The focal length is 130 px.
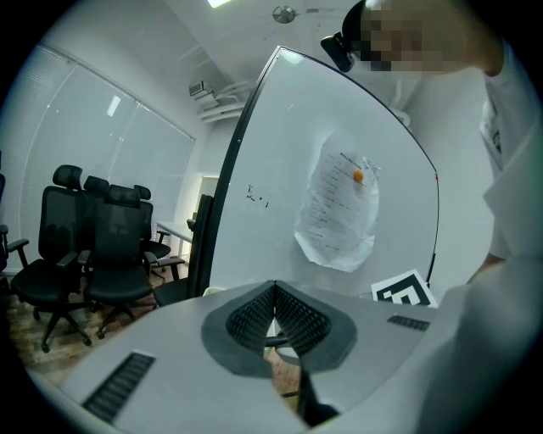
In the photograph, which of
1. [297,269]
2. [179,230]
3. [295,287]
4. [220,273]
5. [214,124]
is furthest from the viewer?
[214,124]

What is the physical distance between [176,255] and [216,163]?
6.118 feet

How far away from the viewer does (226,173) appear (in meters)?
0.215

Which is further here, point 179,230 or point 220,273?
point 179,230

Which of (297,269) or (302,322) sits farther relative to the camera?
(297,269)

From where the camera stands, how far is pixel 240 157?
0.220 m

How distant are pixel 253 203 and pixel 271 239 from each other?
0.073 meters

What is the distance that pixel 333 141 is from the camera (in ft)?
0.829

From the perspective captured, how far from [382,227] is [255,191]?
35.9cm

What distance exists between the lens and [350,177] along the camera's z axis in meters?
0.270

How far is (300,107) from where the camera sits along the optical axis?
0.243 m

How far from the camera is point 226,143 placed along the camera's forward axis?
6.818ft

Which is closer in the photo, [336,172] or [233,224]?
[233,224]

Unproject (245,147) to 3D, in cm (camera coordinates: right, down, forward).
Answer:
(-4.9, -13.4, 22.1)

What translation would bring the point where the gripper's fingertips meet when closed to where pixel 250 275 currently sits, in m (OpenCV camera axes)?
(-0.047, 0.058, 0.119)

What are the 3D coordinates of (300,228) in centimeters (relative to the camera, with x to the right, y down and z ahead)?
(5.7, 2.1, 24.4)

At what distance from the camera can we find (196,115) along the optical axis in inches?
72.31

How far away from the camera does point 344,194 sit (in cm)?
26.7

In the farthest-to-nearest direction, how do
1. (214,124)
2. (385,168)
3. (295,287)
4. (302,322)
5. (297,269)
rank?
(214,124) → (385,168) → (297,269) → (295,287) → (302,322)

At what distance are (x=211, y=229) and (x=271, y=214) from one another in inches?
4.29

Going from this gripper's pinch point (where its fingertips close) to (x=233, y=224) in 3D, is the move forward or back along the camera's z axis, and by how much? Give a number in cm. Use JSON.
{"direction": "forward", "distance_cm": 11.1}

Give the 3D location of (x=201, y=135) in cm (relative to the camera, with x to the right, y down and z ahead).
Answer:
(-138.5, -164.0, 209.6)

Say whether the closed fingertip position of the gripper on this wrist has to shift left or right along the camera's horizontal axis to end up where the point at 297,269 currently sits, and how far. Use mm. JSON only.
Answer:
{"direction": "right", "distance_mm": 45}

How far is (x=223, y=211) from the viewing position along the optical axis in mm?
216

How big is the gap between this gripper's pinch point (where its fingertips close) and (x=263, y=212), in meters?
0.138

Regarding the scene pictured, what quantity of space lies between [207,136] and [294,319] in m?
3.087

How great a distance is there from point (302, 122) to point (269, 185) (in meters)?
0.170
